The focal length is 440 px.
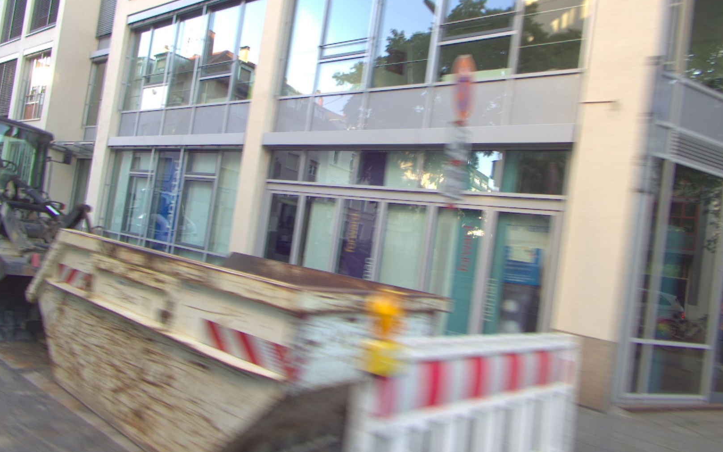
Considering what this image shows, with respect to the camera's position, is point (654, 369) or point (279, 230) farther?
point (279, 230)

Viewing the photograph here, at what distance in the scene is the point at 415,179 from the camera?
7.22 meters

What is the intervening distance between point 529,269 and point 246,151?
19.2ft

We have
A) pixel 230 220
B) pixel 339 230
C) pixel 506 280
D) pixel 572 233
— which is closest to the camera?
pixel 572 233

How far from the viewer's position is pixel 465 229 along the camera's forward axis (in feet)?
21.8

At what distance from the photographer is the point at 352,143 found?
7539mm

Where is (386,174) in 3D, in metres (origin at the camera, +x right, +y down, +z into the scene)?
(0.43, -0.85, 7.56)

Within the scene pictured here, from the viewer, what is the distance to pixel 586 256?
5.40 meters

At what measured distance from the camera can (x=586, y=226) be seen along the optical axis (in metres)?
5.42

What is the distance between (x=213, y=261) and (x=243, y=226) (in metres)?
1.58

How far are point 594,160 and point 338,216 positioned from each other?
4.12 metres

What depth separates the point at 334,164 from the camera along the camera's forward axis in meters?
8.21

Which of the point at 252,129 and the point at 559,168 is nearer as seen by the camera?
the point at 559,168

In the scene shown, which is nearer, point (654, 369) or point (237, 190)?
point (654, 369)

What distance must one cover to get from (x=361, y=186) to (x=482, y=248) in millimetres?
2513

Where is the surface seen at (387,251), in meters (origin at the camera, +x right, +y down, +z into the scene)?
(0.44, 0.42, 7.37)

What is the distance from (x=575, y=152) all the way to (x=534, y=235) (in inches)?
47.3

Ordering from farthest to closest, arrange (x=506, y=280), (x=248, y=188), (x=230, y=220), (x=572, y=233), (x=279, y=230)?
(x=279, y=230) → (x=230, y=220) → (x=248, y=188) → (x=506, y=280) → (x=572, y=233)

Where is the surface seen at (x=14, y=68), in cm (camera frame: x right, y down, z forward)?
(-1358, -591, 1729)

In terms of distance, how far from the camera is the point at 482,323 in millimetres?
6224

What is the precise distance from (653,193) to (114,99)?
13.2 m

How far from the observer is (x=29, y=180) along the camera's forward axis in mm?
7680

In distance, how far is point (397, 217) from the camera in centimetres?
734
